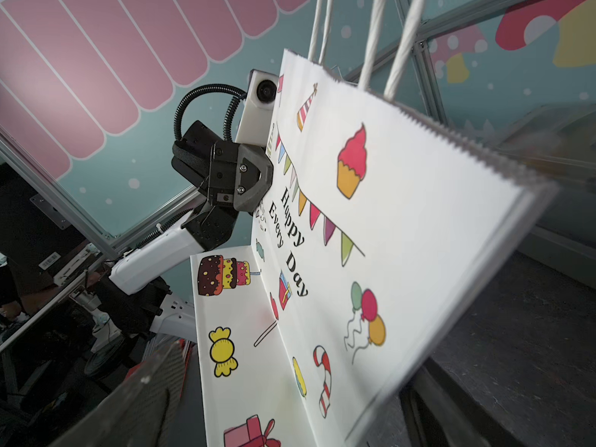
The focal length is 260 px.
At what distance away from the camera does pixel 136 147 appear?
0.643 meters

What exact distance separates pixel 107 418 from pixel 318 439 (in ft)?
0.328

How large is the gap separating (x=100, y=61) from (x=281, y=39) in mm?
435

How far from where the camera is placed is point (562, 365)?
406 millimetres

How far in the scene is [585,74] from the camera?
19.00 inches

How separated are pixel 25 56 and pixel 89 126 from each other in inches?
6.53

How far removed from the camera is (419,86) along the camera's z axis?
78.6 centimetres

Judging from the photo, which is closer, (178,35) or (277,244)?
(277,244)

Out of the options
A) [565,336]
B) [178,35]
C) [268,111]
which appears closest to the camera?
[268,111]

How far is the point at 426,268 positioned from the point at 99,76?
2.583ft

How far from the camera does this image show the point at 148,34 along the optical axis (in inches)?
22.52

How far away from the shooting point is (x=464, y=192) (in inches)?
2.30

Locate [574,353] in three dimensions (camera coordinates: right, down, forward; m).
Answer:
(0.415, 0.183, 0.408)

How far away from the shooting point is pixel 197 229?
383mm

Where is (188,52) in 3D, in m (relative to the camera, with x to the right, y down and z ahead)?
(-0.270, -0.391, 0.605)

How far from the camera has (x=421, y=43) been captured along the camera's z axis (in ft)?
2.363

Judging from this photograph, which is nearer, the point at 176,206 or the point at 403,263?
the point at 403,263

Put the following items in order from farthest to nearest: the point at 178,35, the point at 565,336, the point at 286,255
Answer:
the point at 178,35
the point at 565,336
the point at 286,255

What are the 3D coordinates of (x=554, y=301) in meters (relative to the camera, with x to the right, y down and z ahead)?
(0.446, 0.126, 0.469)

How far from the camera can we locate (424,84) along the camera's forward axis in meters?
0.776

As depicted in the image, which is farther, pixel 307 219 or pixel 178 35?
pixel 178 35

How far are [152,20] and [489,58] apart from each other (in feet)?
2.580

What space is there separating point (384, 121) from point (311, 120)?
66mm
